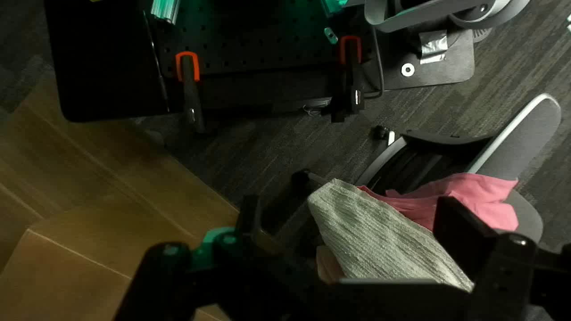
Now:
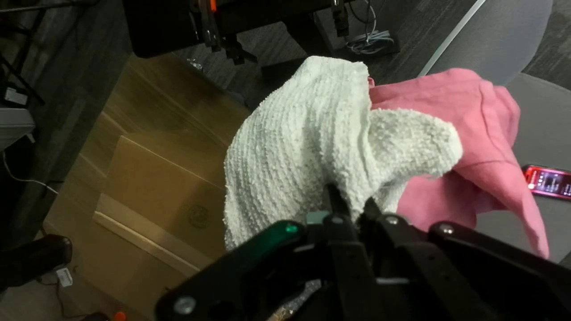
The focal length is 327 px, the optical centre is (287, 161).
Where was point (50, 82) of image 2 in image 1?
out of view
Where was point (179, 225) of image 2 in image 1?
out of view
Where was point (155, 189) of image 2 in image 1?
[80, 307]
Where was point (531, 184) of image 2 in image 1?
hidden
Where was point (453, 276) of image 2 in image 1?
on the gripper
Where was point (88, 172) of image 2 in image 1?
out of view
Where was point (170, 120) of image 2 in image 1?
[87, 182]
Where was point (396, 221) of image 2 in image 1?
on the gripper
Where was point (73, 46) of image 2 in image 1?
out of view
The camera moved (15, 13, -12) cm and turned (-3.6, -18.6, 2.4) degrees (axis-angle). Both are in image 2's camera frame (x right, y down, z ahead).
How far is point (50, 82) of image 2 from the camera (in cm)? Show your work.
Same point in image 1: out of view, so can't triangulate
Depth ~ 192.2 cm
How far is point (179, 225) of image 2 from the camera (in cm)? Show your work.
Same point in image 1: out of view, so can't triangulate
Depth ~ 67.1 cm
